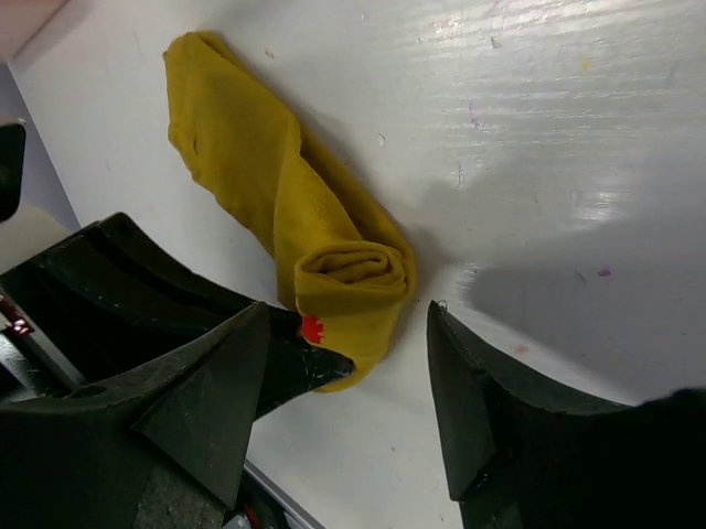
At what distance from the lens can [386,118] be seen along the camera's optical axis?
5.70 inches

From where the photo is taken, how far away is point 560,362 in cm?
13.4

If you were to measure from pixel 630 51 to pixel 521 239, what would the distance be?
0.054m

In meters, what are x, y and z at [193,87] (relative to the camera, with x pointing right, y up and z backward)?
(-0.079, 0.082, -0.201)

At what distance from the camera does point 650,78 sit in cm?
9.1

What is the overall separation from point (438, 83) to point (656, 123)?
5.8 centimetres

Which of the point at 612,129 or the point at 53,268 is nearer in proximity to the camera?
the point at 612,129

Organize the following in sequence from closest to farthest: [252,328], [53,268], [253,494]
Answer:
[252,328], [53,268], [253,494]

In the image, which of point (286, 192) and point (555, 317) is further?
point (286, 192)

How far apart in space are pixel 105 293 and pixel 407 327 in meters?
0.117

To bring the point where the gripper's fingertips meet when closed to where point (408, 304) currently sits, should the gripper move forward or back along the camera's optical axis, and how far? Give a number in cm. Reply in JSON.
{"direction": "forward", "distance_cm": 2.5}

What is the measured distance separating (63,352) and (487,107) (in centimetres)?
16.3

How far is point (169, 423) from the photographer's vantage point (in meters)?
0.074

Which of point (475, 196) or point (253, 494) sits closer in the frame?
point (475, 196)

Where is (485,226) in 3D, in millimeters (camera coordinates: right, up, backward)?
(38, 11, -135)

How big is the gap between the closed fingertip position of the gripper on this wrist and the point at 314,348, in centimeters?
3.5

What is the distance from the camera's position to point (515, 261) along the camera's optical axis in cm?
13.2

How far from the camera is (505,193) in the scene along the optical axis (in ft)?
0.412

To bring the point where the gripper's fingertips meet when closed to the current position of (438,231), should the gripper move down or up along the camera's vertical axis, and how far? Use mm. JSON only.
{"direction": "up", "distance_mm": 29}

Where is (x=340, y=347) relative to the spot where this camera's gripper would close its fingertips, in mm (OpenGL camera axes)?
(-3, -15, -22)

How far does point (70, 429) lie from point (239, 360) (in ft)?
0.214

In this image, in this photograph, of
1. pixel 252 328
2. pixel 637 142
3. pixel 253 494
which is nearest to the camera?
pixel 637 142

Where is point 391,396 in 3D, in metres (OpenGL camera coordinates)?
(0.014, -0.065, -0.210)

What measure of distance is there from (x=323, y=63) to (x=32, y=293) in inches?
5.18

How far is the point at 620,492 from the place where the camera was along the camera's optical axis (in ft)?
0.137

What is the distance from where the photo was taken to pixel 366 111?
0.150m

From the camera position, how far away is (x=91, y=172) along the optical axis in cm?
42.4
